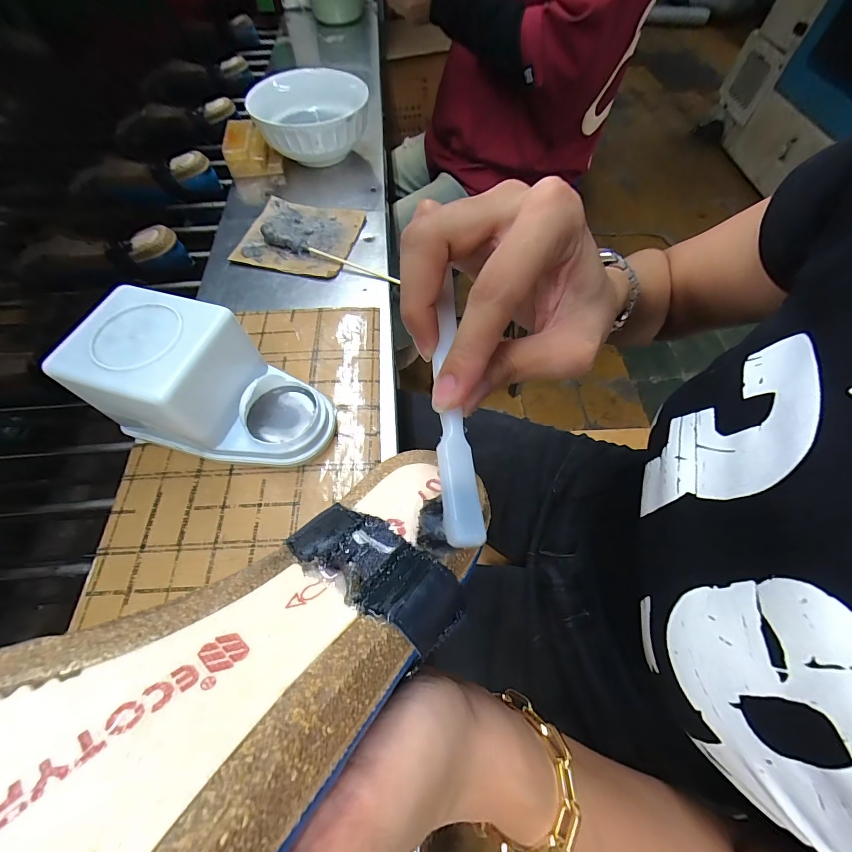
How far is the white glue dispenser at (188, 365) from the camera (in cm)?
32.0
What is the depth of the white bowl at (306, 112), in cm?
57.5
